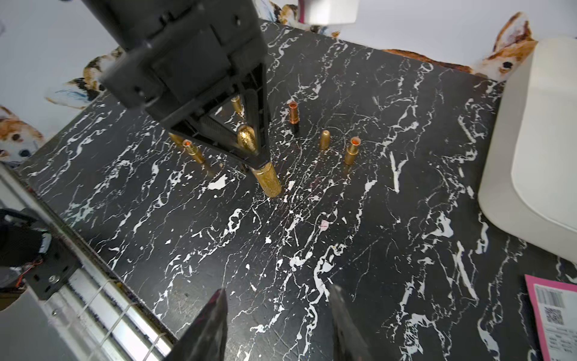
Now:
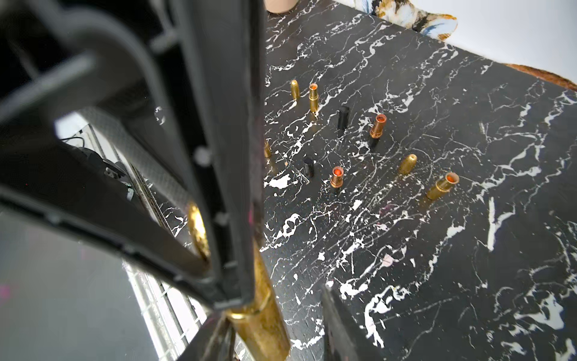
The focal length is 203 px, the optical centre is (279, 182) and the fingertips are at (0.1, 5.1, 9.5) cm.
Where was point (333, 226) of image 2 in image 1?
[274, 209]
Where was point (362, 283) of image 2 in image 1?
[307, 251]
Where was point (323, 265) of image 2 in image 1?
[271, 247]
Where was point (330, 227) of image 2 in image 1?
[271, 211]
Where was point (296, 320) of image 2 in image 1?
[255, 307]
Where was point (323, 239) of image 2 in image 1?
[267, 224]
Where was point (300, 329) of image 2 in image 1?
[260, 314]
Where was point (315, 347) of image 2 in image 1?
[276, 324]
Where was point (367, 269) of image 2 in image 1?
[309, 238]
